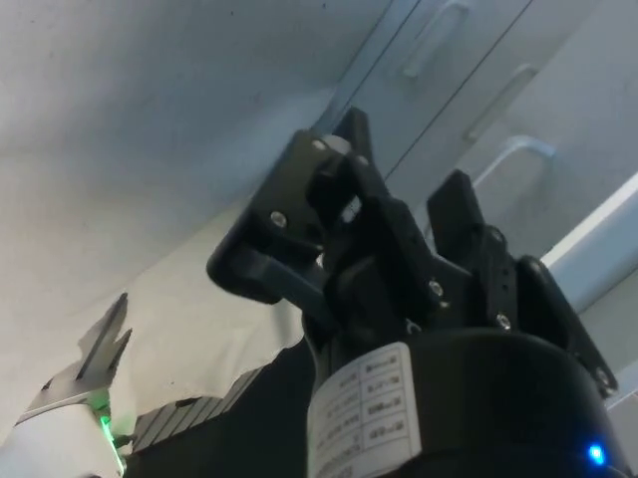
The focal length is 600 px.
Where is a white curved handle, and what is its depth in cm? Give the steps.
Pixel: (442, 29)
Edges: (423, 30), (441, 45)
Size in the image = √((441 − 423)² + (45 − 30)²) = 23 px
Actual size ≈ 1.9 cm
Depth = focal length × actual size ÷ size in the image = 600 × 1.9 ÷ 23 = 49.6 cm
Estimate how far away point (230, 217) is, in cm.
61.7
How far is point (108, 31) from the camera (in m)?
0.36
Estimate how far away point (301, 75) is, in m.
0.51
